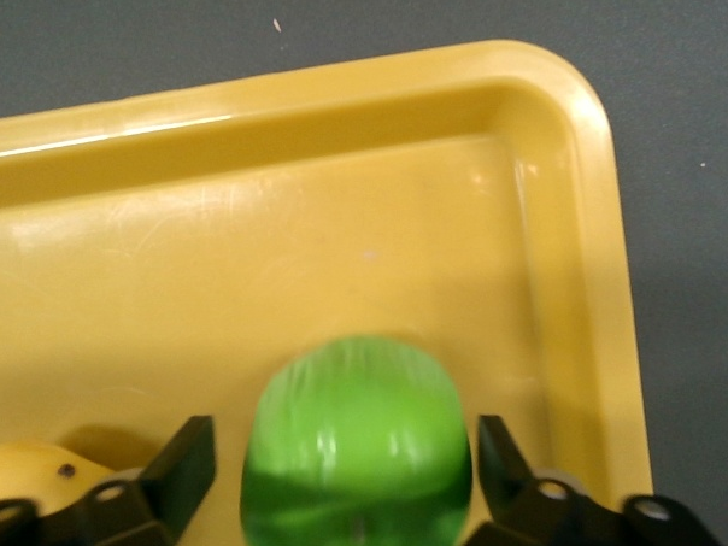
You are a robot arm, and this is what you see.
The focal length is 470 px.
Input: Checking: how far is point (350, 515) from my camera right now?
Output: ~4.8 in
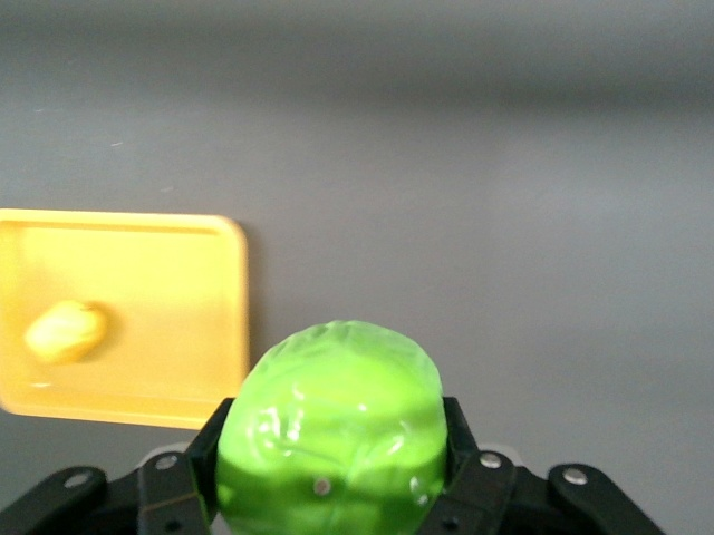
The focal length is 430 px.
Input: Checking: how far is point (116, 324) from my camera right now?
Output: ~21.4 in
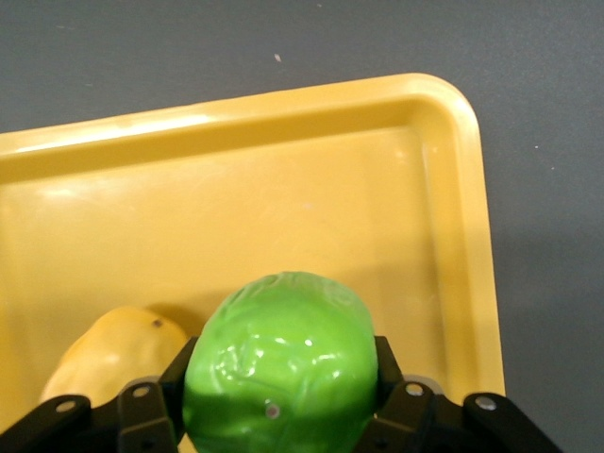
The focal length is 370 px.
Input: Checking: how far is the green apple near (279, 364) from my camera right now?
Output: ~4.6 in
